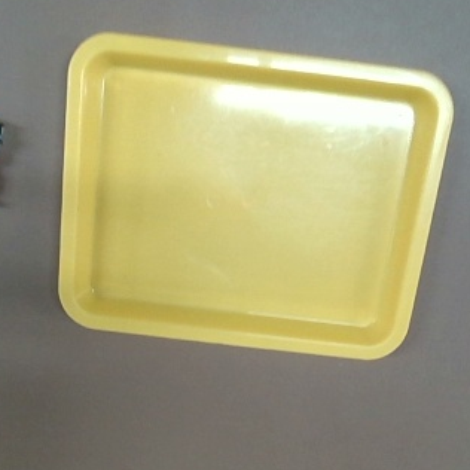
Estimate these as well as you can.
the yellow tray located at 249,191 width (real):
33.1cm
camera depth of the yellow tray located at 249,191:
54.1cm
